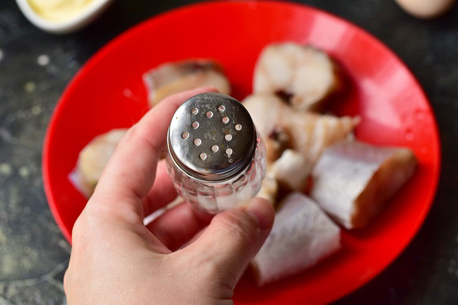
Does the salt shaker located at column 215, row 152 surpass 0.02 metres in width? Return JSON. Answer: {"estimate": true}
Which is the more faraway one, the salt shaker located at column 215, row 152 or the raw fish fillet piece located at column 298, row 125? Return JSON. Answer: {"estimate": "raw fish fillet piece"}
